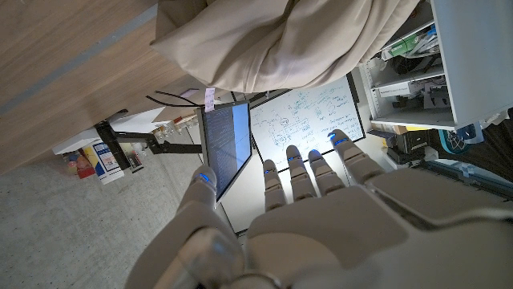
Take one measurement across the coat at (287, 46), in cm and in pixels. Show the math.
Physical size ≈ 29.0 cm
Endpoints: (151, 46), (381, 46)
Size in pixels = 381 - 151 = 230 px
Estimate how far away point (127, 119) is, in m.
0.796
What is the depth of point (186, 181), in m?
1.981
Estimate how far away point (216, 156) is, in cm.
72.5
